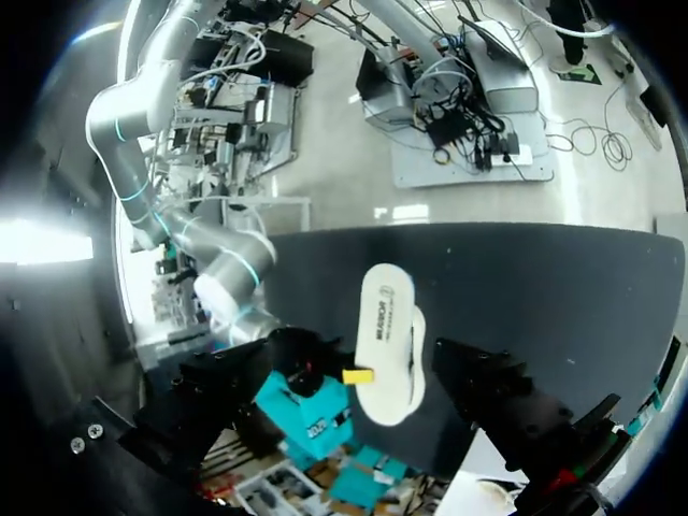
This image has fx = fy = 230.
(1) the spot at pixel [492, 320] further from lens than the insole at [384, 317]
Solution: Yes.
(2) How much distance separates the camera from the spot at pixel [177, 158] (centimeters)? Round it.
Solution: 243 centimeters.
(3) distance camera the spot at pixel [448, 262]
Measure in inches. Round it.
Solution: 14 inches.
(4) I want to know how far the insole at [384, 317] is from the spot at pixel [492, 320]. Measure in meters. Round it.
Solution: 0.20 meters.
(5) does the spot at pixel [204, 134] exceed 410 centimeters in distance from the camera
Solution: No.
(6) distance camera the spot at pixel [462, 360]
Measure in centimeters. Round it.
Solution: 7 centimeters.
